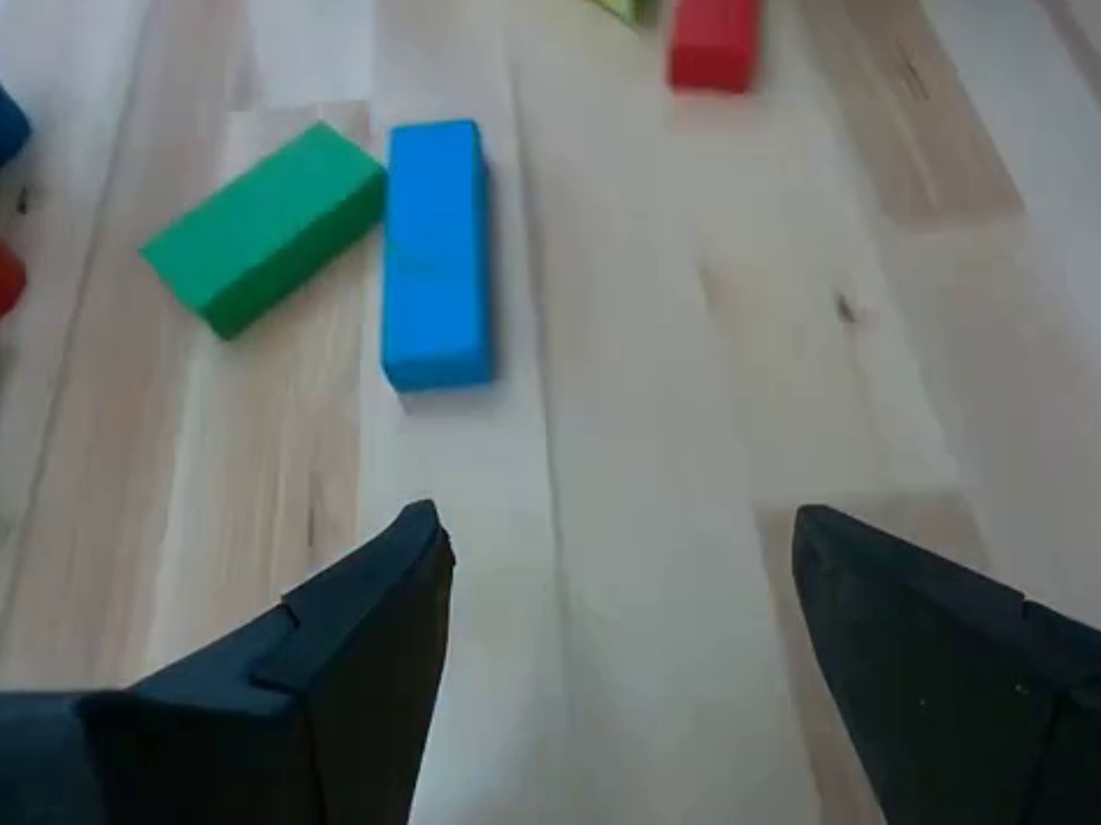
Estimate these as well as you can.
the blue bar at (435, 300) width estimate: 0.025m.
